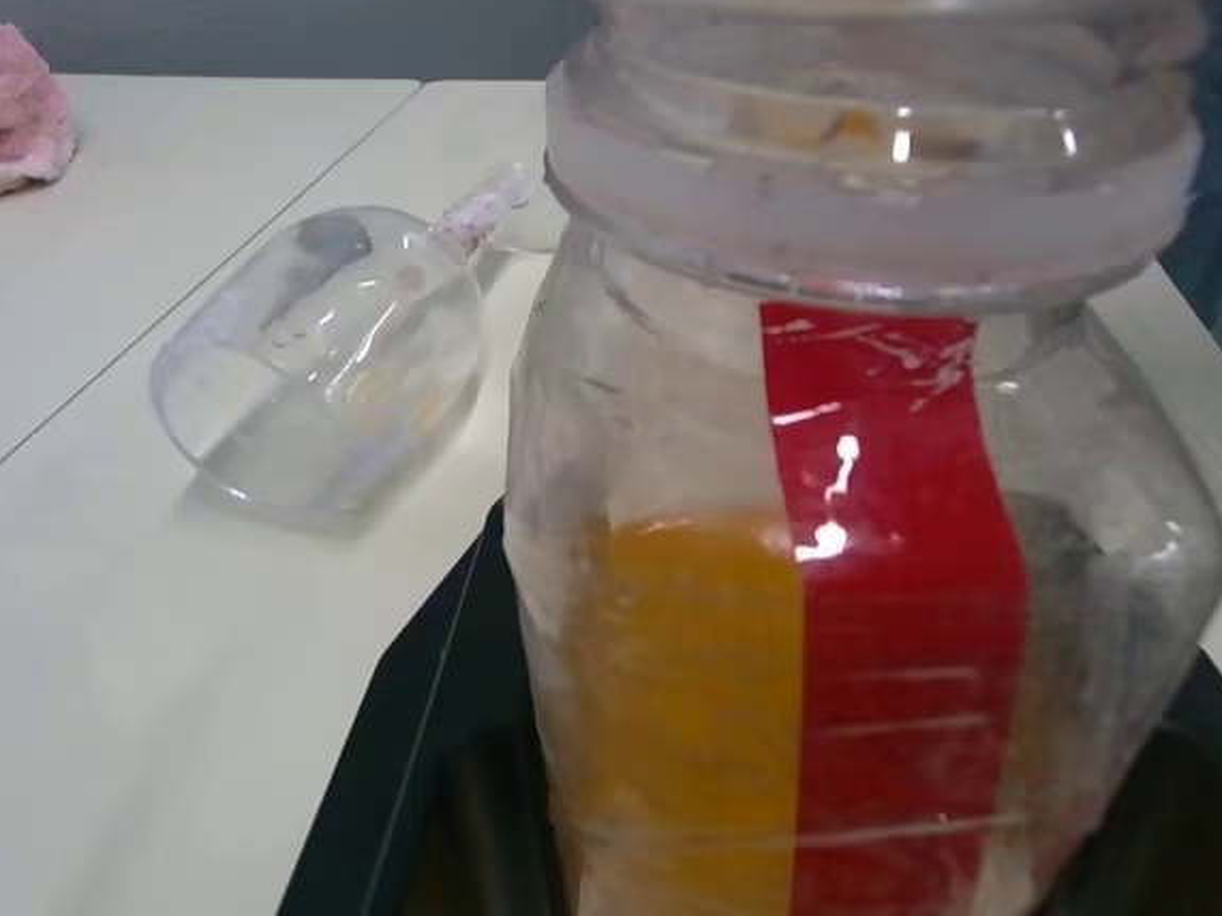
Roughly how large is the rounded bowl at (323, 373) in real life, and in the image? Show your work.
Real size ≈ 14.1 cm
Endpoints: (209, 482), (525, 183)
Size in the image = sqrt((525 - 209)^2 + (482 - 183)^2) = 435 px
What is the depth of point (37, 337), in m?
0.329
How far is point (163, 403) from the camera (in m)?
0.227
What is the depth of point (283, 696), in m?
0.199
